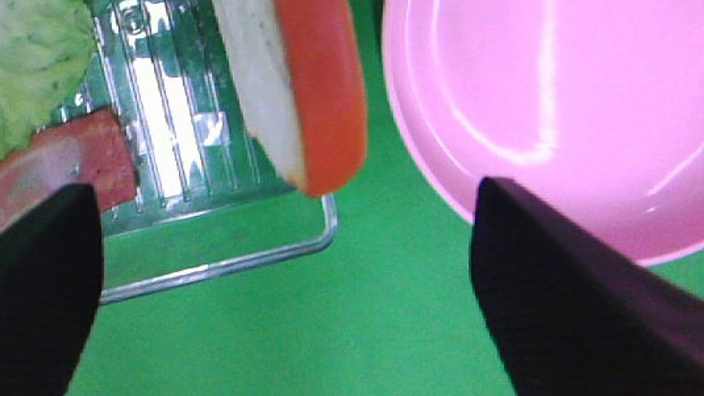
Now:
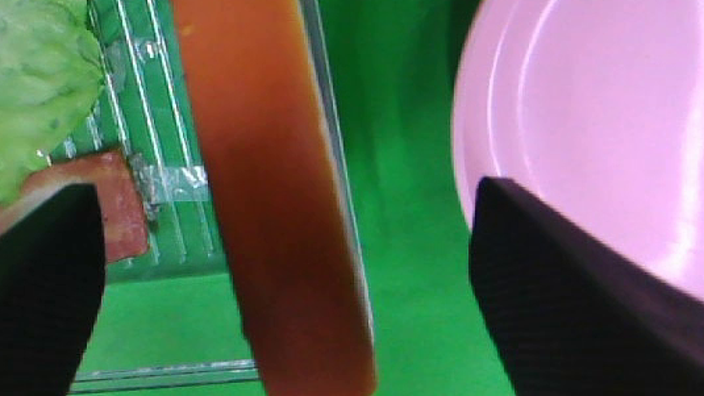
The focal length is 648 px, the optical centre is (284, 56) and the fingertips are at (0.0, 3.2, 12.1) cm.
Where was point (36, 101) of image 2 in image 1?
[39, 66]
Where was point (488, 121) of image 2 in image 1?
[409, 58]
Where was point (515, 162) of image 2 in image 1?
[430, 91]
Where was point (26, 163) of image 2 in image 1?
[34, 118]
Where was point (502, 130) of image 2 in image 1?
[417, 68]
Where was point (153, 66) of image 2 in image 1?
[136, 37]
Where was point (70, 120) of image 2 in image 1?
[67, 83]
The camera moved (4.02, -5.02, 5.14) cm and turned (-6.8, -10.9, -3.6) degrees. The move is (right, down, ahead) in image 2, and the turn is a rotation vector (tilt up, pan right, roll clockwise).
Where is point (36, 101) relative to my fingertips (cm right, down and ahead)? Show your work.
Same point in image 1: (39, 66)
Lens distortion: small
Without the rotation = (39, 66) rotated by (6.8, 10.9, 3.6) degrees = (173, -21)
Shift in x = 173 - 36 = 137 px
Pixels from centre = 173 - 284 = -111 px
Depth = (focal length * move right - pixels from centre * move ahead) / shift = (648 * 4.02 - (-111) * 5.14) / 137 = (2604.96 - (-570.54)) / 137 = 3175.5 / 137 = 23.2 cm
Right of the camera = (x - centre x) * depth / focal length = (36 - 284) * 23.2 / 648 = -8.9 cm
Down from the camera = (y - centre y) * depth / focal length = (101 - 56) * 23.2 / 648 = 1.6 cm
Offset = (right, down, depth) - fingertips = (-8.9, 1.6, 23.2) - (0.0, 3.2, 12.1) = (-8.9, -1.6, 11.1) cm
Between the fingers? no
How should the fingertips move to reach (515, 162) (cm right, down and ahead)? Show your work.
Same point in image 1: (430, 91)
Lens distortion: small
Without the rotation = (430, 91) rotated by (6.8, 10.9, 3.6) degrees = (567, 27)
Shift in y = 27 - 162 = -135 px
Pixels from centre = 27 - 56 = -29 px
Depth = (focal length * move down - pixels from centre * move ahead) / shift = (648 * (-5.02) - (-29) * 5.14) / (-135) = (-3252.96 - (-149.06)) / (-135) = -3103.9 / (-135) = 23.0 cm
Right of the camera = (x - centre x) * depth / focal length = (515 - 284) * 23.0 / 648 = 8.2 cm
Down from the camera = (y - centre y) * depth / focal length = (162 - 56) * 23.0 / 648 = 3.8 cm
Offset = (right, down, depth) - fingertips = (8.2, 3.8, 23.0) - (0.0, 3.2, 12.1) = (8.2, 0.6, 10.9) cm
Between the fingers? no
